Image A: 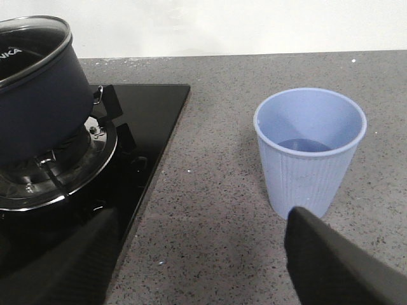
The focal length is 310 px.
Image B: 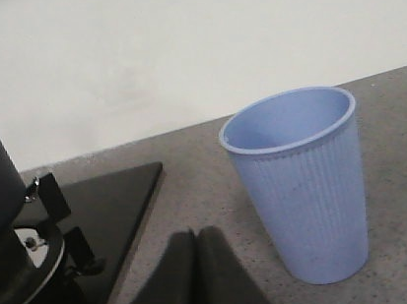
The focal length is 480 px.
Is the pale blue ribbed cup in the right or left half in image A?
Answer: right
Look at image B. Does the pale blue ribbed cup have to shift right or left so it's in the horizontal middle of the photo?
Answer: left
